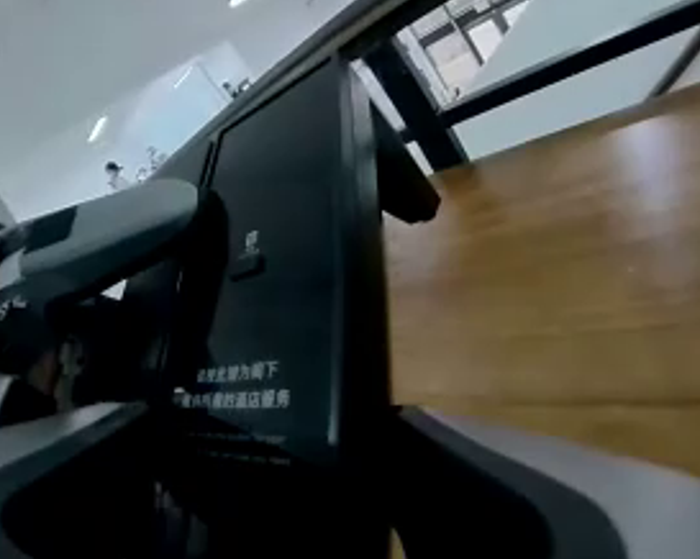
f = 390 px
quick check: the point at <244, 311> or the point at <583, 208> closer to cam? The closer one is the point at <244, 311>.
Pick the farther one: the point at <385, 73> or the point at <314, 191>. The point at <385, 73> is the farther one.
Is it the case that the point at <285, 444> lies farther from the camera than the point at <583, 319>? No
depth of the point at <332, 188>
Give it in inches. The depth is 4.4 in.
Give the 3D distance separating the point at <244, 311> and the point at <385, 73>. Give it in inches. It comes to 30.1 in.
